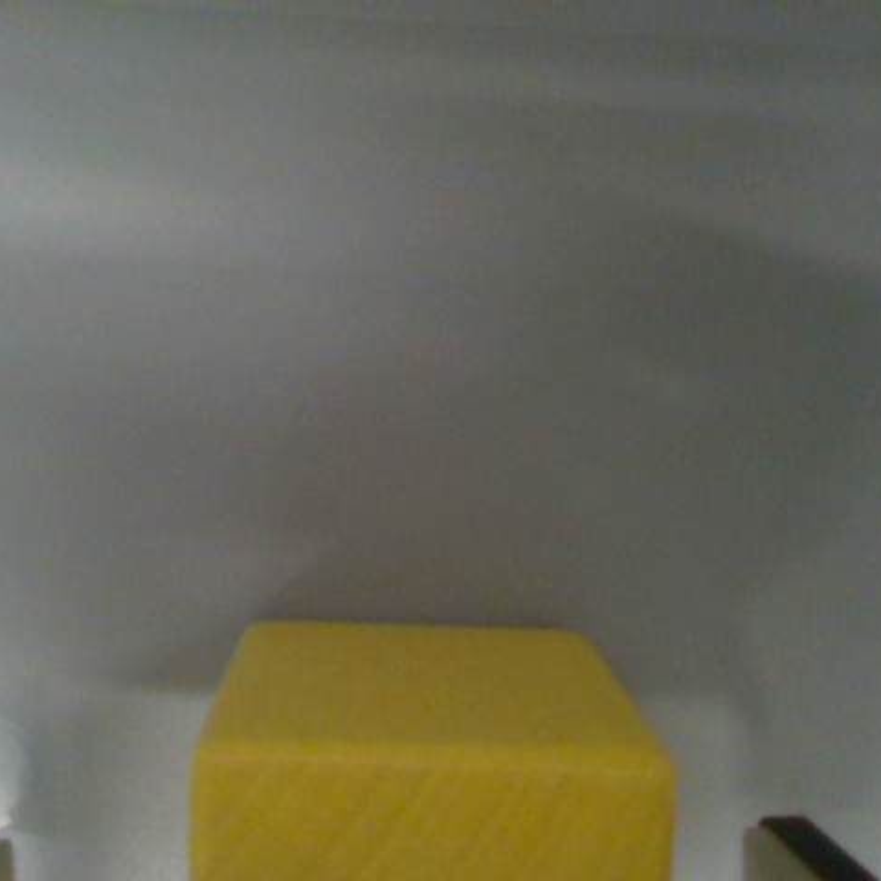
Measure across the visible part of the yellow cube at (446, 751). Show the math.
Physical size ~ 4.3 cm
Edge pixels: (197, 751), (663, 751)
Size in the image = 663 - 197 = 466 px
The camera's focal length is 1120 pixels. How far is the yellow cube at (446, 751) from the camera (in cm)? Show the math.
Distance = focal length * physical size / size in the image = 1120 * 4.3 / 466 = 10.3 cm
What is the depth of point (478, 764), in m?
0.101
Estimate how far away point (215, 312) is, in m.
0.137
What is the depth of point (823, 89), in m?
0.134
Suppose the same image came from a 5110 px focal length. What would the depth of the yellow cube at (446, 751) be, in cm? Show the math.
Distance = focal length * physical size / size in the image = 5110 * 4.3 / 466 = 47.2 cm
